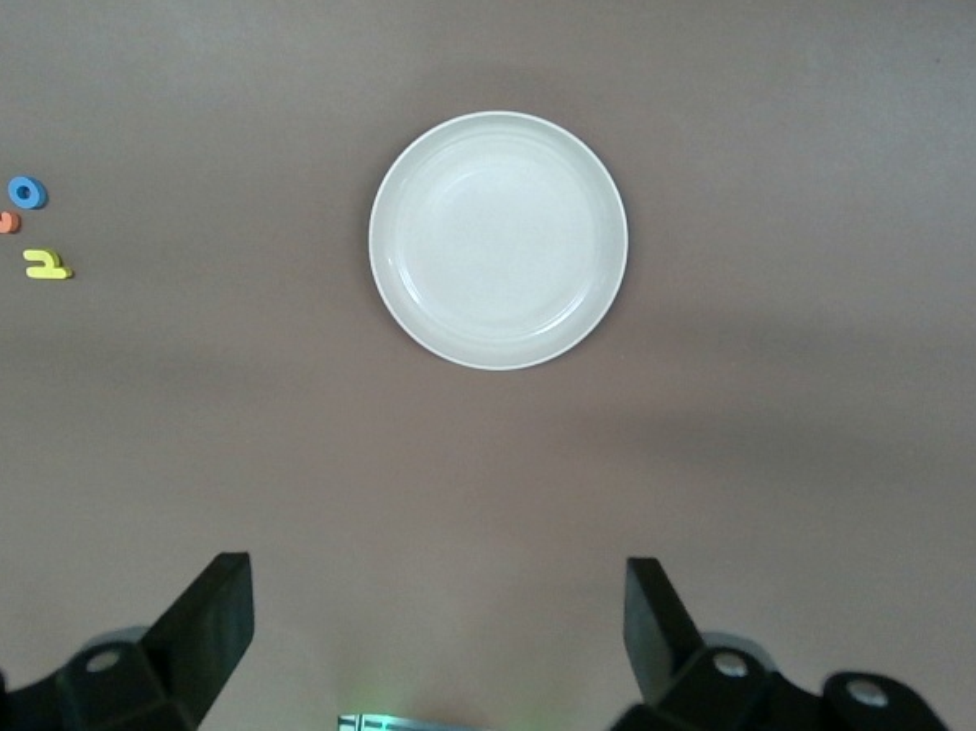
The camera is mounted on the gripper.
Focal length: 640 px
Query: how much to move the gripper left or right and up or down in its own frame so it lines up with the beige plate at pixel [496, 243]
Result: right: 2.2 cm, up: 9.6 cm
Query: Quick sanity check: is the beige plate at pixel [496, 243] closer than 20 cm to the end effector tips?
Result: no
